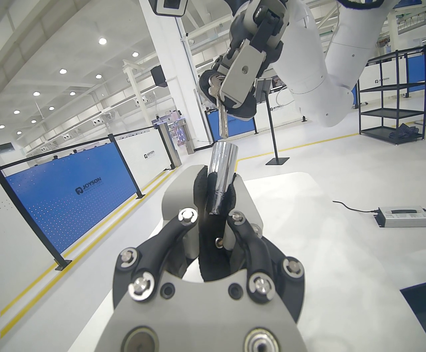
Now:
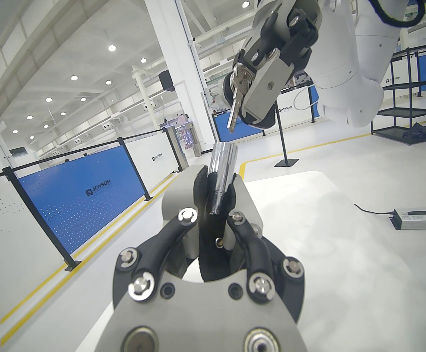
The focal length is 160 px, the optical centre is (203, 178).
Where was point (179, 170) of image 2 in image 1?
[171, 168]
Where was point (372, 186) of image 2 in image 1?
[358, 185]
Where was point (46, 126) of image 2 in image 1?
[34, 121]
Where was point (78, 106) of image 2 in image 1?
[67, 100]
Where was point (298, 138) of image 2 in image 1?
[289, 137]
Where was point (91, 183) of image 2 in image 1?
[80, 181]
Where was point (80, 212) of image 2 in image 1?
[70, 211]
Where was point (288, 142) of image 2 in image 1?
[279, 141]
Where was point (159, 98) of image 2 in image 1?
[152, 93]
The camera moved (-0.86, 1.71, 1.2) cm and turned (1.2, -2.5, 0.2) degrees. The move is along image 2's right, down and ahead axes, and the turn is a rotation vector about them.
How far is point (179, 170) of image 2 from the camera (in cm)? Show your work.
Same point in image 1: (171, 168)
Lens distortion: small
Without the rotation = (171, 168) rotated by (-1.2, 2.5, -0.2) degrees = (178, 172)
Parallax in y = 172 − 170 = 2 px, too small to triangulate
Depth by eye ≈ 421.5 cm
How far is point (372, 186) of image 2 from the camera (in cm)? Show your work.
Same point in image 1: (358, 185)
Lens distortion: too large to triangulate
Depth by eye ≈ 132.4 cm
